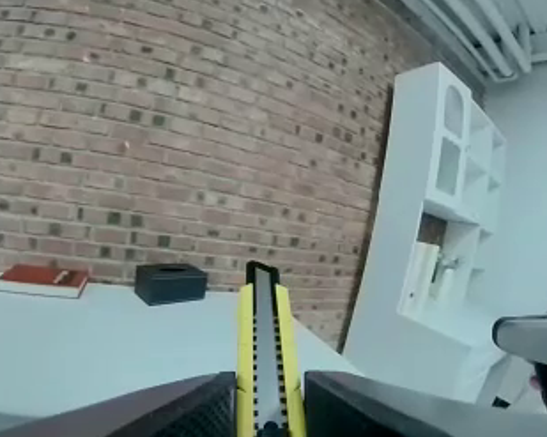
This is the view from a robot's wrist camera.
<question>Compute the depth of the yellow utility knife @ 262,324 in camera coordinates.</question>
<answer>Around 0.119 metres.</answer>
<question>How far are point 73,319 and point 75,352 from each other?</question>
<answer>They're about 0.147 metres apart.</answer>
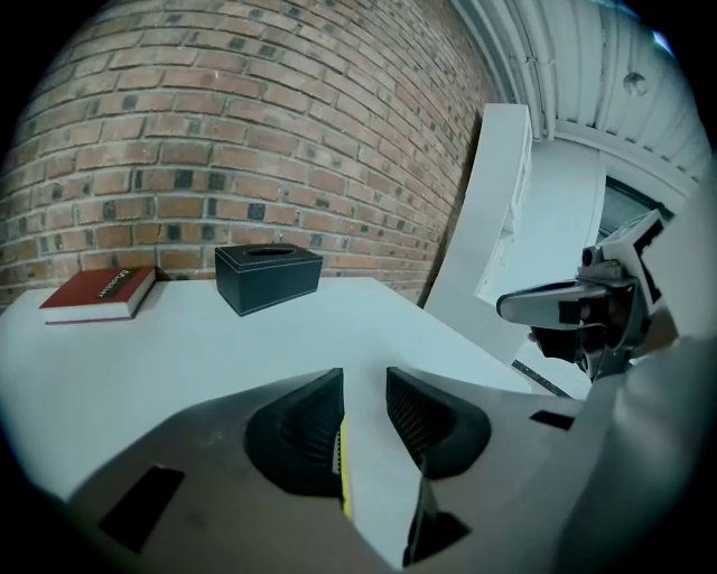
<question>Compute the depth of point 403,233 in camera coordinates.</question>
<answer>Around 0.716 metres.</answer>
<question>How far are point 418,149 and point 509,218 from each other?</question>
<answer>They're about 0.757 metres apart.</answer>
